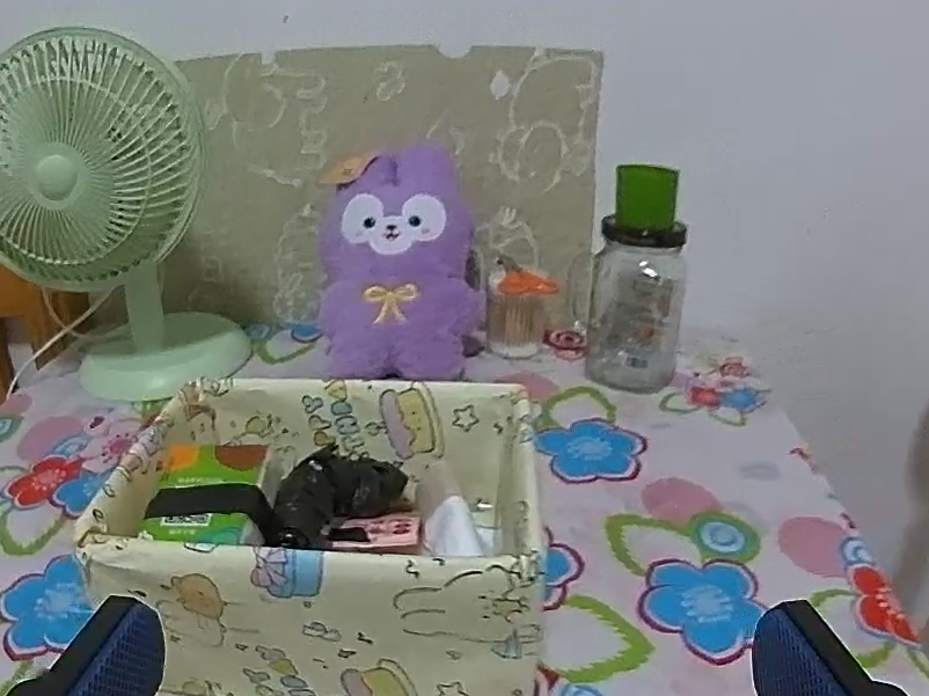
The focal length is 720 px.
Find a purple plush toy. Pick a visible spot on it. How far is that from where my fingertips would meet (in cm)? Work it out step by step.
Where the fingertips would meet: at (462, 599), depth ≈ 12.9 cm
Purple plush toy: at (401, 306), depth ≈ 59.4 cm
Ahead = object depth - fingertip depth = 59.4 - 12.9 = 46.5 cm
Right of the fingertips ≈ -4.8 cm
Down from the fingertips ≈ -11.7 cm
Straight-line distance = √(ahead² + right² + down²) = √(46.5² + (-4.8)² + (-11.7)²) = 48.2 cm
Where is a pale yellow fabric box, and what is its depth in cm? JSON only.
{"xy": [323, 630], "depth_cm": 27.5}
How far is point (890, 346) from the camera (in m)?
0.72
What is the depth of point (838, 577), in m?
0.38
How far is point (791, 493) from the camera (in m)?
0.47
